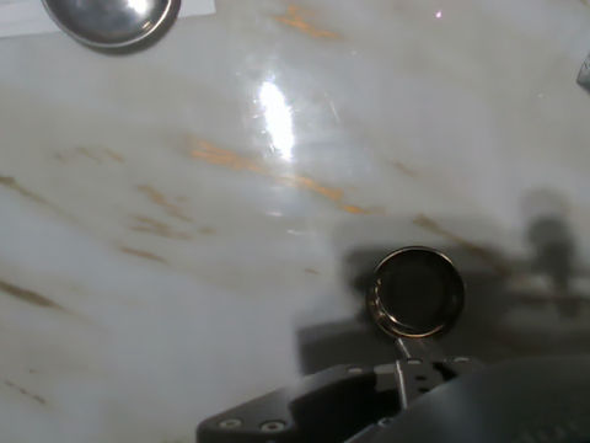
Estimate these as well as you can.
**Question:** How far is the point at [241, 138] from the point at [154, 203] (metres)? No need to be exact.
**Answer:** About 0.07 metres apart.

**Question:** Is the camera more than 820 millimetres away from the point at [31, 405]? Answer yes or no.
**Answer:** No.

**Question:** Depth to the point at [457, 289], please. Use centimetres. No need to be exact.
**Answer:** It's about 34 centimetres away.

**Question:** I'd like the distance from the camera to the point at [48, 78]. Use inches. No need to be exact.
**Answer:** Estimated at 14 inches.

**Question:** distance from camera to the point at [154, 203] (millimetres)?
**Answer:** Looks like 350 millimetres.

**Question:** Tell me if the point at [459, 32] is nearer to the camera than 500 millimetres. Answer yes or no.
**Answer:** Yes.

